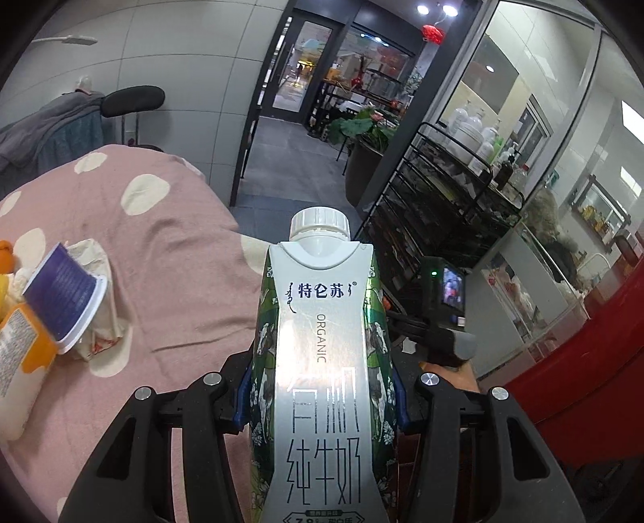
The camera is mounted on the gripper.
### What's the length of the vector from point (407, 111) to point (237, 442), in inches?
68.4in

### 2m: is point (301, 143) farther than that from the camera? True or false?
True

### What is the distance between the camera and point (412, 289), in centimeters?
102.6cm

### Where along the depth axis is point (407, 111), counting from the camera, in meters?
1.296m

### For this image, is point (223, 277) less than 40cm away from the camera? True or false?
True

